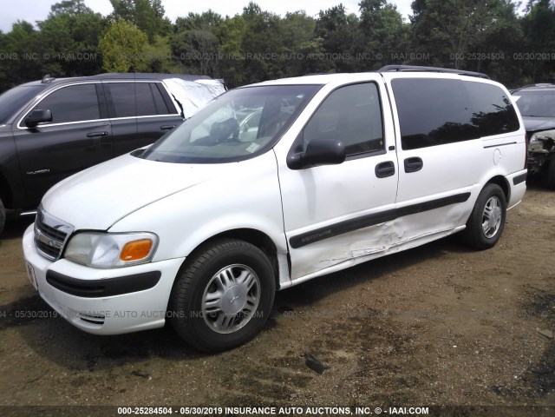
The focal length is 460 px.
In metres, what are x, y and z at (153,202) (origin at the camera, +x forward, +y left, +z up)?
(2.70, 0.73, 0.03)

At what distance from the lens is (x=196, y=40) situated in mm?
55594

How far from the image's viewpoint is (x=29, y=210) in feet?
17.5

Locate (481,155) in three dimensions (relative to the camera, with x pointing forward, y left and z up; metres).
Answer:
(4.52, -2.01, 0.52)

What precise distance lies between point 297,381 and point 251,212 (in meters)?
1.07

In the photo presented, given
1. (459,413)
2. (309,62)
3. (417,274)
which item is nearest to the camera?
(459,413)

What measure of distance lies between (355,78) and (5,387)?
127 inches

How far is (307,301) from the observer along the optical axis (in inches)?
148

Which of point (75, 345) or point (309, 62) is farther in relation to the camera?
point (309, 62)

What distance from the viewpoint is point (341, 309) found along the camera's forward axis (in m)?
3.60

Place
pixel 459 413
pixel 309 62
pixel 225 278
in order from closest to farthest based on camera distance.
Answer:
pixel 459 413
pixel 225 278
pixel 309 62

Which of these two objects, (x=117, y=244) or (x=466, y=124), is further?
(x=466, y=124)

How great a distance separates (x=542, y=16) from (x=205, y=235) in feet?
138

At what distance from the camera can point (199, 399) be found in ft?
8.31

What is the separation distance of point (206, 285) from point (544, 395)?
6.59 feet

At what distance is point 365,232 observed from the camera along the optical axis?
3668 millimetres

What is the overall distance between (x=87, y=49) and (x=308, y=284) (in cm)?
6319

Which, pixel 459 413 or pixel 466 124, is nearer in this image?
pixel 459 413

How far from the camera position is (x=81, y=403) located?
8.16 feet

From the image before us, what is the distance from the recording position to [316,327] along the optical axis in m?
3.32

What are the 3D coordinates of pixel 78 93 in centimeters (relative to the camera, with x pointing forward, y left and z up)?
(582, 252, 145)

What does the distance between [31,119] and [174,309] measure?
12.0 ft

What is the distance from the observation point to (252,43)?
53594mm
